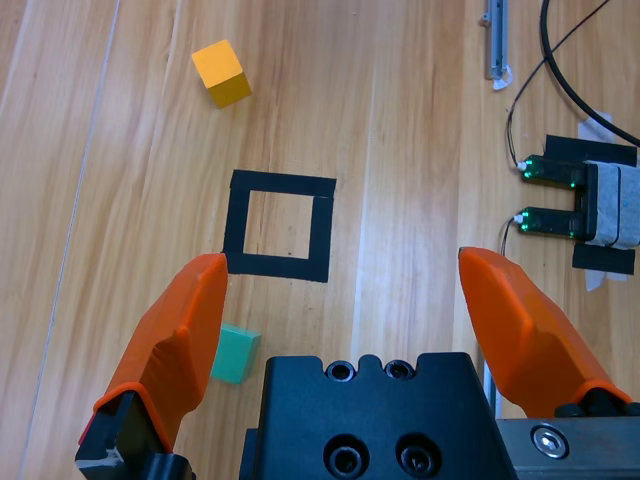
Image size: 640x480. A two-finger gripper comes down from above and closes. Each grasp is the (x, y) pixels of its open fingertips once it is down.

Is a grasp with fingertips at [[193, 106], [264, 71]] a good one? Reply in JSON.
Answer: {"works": true}

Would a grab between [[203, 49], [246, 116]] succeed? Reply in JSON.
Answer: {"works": true}

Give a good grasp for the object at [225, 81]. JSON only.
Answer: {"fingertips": [[198, 94], [252, 69]]}

